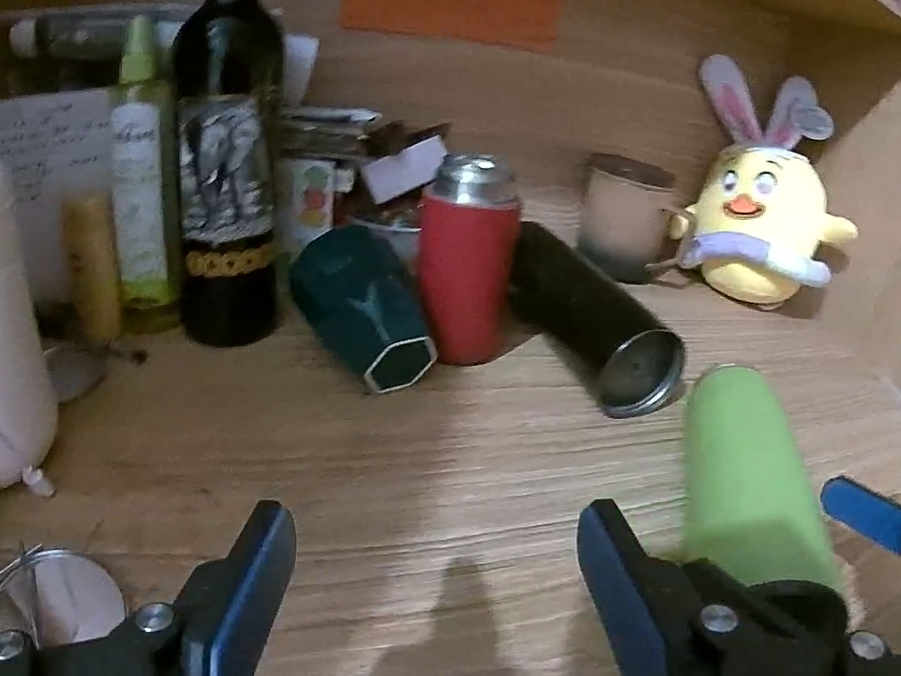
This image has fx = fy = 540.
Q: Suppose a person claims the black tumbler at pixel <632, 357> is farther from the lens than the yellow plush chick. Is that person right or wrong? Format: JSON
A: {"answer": "wrong"}
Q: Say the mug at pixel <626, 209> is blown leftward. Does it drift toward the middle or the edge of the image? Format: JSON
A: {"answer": "the middle"}
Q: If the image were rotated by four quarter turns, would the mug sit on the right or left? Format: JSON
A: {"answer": "right"}
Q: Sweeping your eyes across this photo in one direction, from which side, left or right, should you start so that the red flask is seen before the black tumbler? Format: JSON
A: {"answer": "left"}
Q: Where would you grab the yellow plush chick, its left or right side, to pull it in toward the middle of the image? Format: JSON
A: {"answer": "left"}
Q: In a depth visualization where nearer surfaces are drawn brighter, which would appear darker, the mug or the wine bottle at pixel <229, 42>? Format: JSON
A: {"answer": "the mug"}
